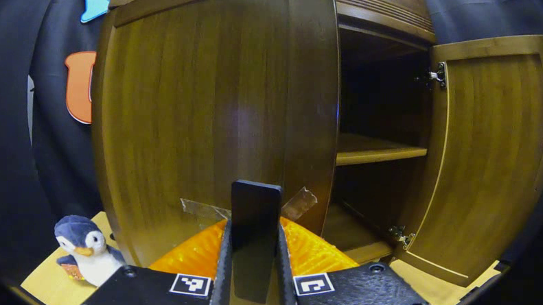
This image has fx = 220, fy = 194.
<question>What distance is point <156, 173> from the camera at? Round it.</question>
<answer>roughly 8 inches</answer>
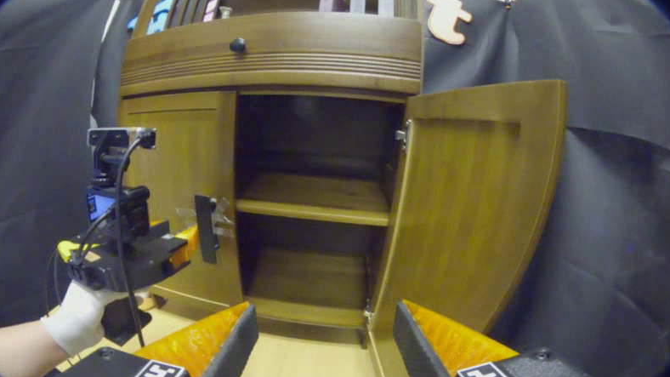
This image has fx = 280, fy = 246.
<question>What distance is point <355, 350> from the camera at? Round it.</question>
<answer>roughly 16 inches</answer>
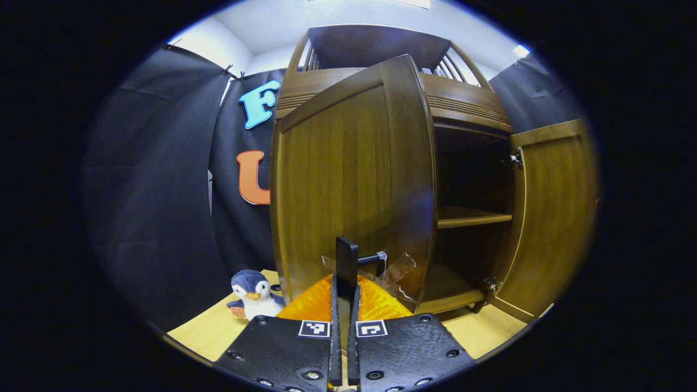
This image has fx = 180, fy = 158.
<question>What distance is point <461, 232> from the camera at? Round it.</question>
<answer>roughly 20 inches</answer>
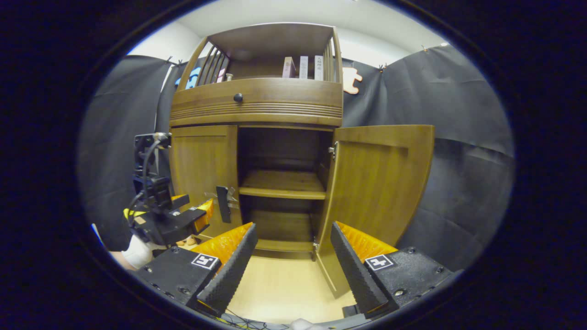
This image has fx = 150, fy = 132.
<question>What distance is point <375, 92> from the camera at? Round it.</question>
<answer>roughly 39 inches</answer>
